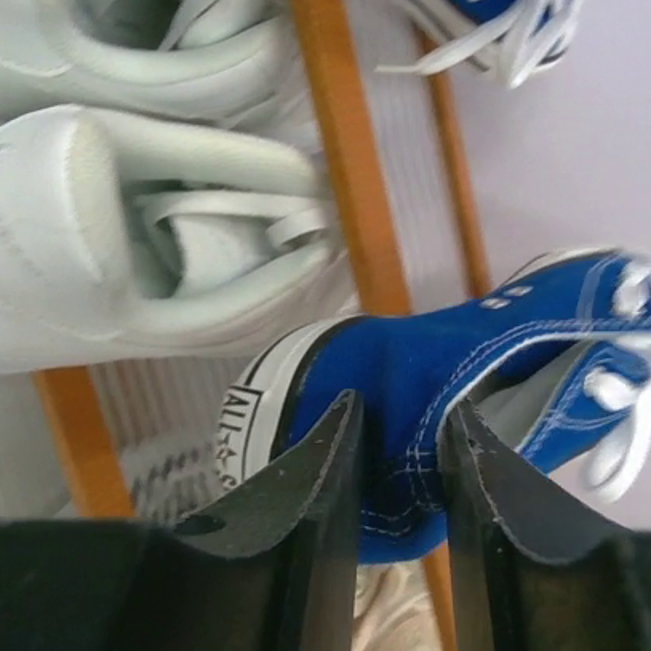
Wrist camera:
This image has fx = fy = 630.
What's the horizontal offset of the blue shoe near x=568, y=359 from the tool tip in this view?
Right 4.4 centimetres

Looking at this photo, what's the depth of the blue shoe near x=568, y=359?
Around 16.9 centimetres

